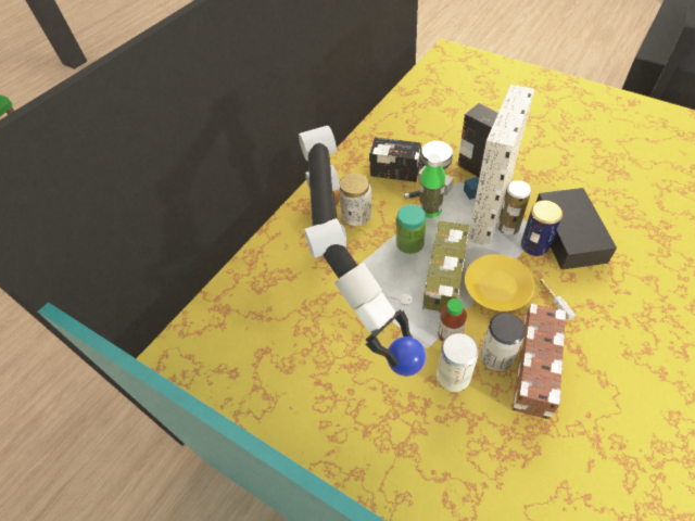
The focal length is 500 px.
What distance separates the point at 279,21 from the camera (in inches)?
44.86

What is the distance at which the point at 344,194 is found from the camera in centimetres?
113.7

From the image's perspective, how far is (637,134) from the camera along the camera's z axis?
1.341 m

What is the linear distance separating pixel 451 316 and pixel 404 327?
0.116 metres

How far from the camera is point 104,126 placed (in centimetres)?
88.4

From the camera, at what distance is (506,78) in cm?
153.5

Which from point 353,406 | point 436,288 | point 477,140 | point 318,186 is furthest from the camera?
point 477,140

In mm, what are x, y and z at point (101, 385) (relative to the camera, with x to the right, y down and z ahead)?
(-794, 408, 1679)

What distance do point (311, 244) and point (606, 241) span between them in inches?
26.42

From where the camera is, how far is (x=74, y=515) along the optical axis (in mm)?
1448

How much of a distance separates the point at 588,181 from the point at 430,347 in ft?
2.101

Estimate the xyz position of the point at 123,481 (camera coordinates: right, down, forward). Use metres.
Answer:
(-0.645, 0.640, 1.491)

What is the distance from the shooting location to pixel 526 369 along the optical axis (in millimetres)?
882

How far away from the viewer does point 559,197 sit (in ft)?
3.753

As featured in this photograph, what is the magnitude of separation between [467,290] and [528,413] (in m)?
0.290

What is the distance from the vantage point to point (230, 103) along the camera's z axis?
3.662 feet

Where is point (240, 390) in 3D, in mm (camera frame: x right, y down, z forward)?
(-206, 252, 984)

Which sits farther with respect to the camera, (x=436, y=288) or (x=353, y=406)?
(x=436, y=288)

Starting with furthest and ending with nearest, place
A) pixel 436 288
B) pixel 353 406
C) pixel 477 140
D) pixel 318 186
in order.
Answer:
1. pixel 477 140
2. pixel 436 288
3. pixel 353 406
4. pixel 318 186

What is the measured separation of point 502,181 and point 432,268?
226 millimetres

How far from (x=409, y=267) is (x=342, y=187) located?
0.239m

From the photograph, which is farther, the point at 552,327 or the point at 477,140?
the point at 477,140

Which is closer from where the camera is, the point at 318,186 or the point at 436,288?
the point at 318,186
